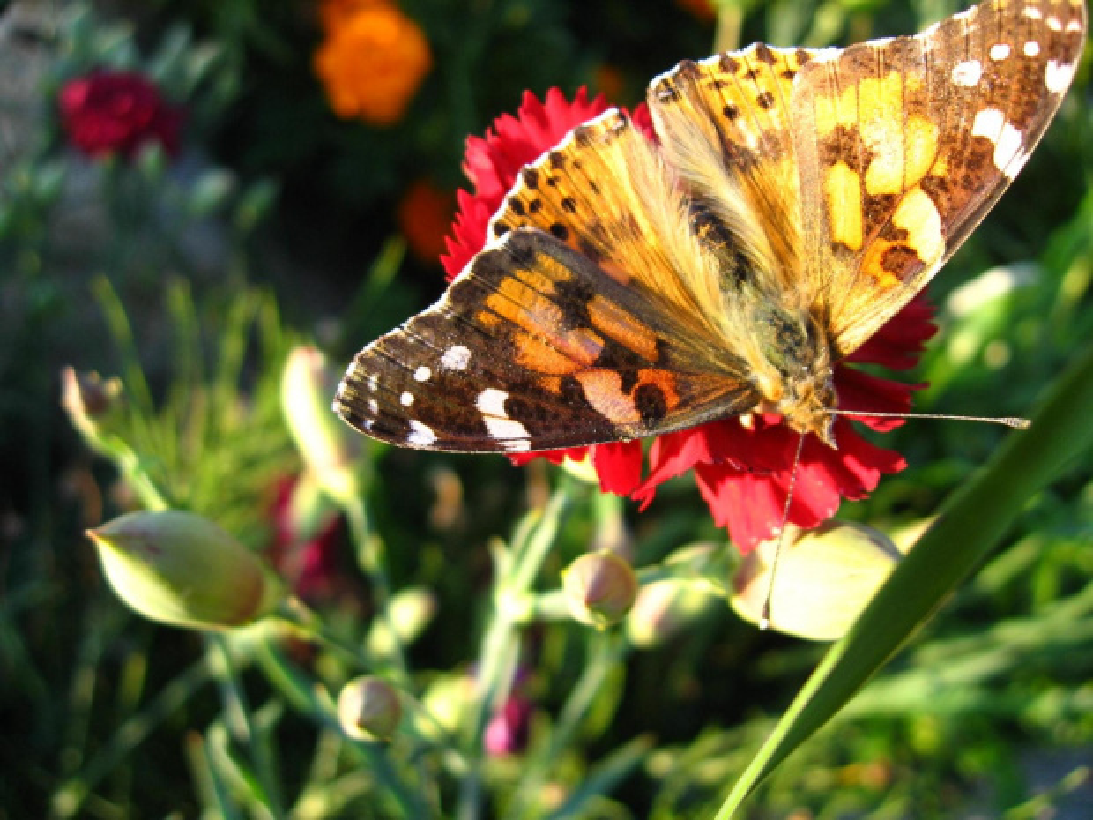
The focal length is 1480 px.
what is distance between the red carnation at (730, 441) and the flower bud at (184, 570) 3.8 cm
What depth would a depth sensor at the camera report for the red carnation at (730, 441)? Its depth is about 10.1 cm.
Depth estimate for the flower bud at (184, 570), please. It's about 10.0 cm away.
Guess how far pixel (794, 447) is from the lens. 10.1 cm from the camera.
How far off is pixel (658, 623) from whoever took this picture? About 11.6 cm.
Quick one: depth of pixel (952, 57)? It's about 10.1 cm away.
